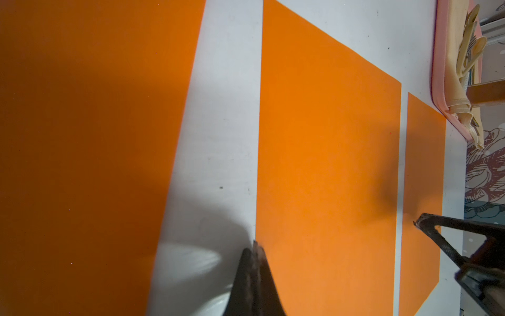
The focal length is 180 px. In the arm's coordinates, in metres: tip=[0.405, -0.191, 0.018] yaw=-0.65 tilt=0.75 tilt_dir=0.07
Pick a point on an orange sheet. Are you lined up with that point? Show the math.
Orange sheet: at (330, 103)
Spot straight below the gripper: (250, 253)
Gap right in the image: about 0.069 m
Gap up in the image: about 0.086 m
Image right, in the arm's axes = (cos(yaw), sin(yaw)) = (cos(-0.65), sin(-0.65)) = (0.796, -0.605)
Image up, in the arm's axes = (-sin(yaw), cos(yaw)) = (0.605, 0.796)
Move = gap right * image right + gap up * image up = 0.069 * (0.796, -0.605) + 0.086 * (0.605, 0.796) = (0.107, 0.027) m
New position = tip + move = (0.405, -0.191) + (0.107, 0.027) = (0.512, -0.164) m
Distance to move = sqrt(0.107^2 + 0.027^2) = 0.110 m
Lined up (within 0.02 m)? 0.110 >= 0.02, so no
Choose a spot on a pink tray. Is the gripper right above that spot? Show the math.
Pink tray: at (440, 19)
Spot straight below the gripper: (250, 253)
Gap right in the image: about 0.352 m
Gap up in the image: about 0.251 m
Image right, in the arm's axes = (cos(yaw), sin(yaw)) = (cos(-0.65), sin(-0.65)) = (0.796, -0.605)
Image up, in the arm's axes = (-sin(yaw), cos(yaw)) = (0.605, 0.796)
Move = gap right * image right + gap up * image up = 0.352 * (0.796, -0.605) + 0.251 * (0.605, 0.796) = (0.432, -0.013) m
New position = tip + move = (0.405, -0.191) + (0.432, -0.013) = (0.837, -0.204) m
Distance to move = sqrt(0.432^2 + (-0.013)^2) = 0.432 m
Lined up (within 0.02 m)? 0.432 >= 0.02, so no
